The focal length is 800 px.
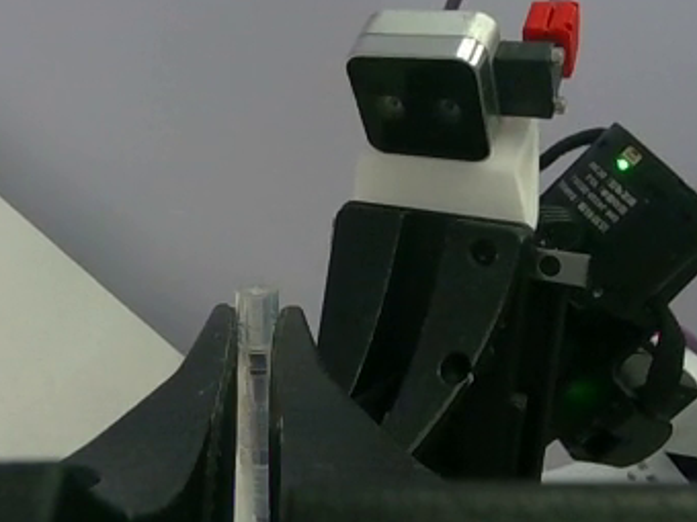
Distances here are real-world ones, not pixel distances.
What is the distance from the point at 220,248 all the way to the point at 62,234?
0.160m

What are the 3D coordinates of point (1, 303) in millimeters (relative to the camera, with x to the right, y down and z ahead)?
(-270, 33, 604)

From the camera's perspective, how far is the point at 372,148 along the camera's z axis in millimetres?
260

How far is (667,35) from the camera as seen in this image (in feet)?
2.135

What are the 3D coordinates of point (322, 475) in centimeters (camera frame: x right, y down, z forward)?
(-0.3, 2.1, 7.7)

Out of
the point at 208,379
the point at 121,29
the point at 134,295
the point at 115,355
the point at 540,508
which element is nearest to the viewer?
the point at 540,508

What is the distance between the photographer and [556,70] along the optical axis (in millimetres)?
232

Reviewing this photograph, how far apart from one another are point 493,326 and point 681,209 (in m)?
0.111

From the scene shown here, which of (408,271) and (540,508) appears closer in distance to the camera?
(540,508)

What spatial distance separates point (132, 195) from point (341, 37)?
0.807 ft

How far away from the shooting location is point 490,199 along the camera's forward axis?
0.797ft

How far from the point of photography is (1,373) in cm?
55.1

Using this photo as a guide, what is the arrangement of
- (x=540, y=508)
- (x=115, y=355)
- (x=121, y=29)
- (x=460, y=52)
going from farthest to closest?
1. (x=121, y=29)
2. (x=115, y=355)
3. (x=460, y=52)
4. (x=540, y=508)

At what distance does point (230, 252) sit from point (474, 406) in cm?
54.0

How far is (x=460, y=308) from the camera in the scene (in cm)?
21.9

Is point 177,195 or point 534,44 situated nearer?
point 534,44

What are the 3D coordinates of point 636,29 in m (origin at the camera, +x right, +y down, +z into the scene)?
(0.232, -0.187, 0.652)

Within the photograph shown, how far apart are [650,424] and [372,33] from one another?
0.208 m

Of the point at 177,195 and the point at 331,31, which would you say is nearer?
the point at 331,31

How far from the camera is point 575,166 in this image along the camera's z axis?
0.306 metres

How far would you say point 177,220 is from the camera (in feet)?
2.451

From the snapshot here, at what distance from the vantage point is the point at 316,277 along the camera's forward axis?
2.445ft

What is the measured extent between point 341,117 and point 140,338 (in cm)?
26.4
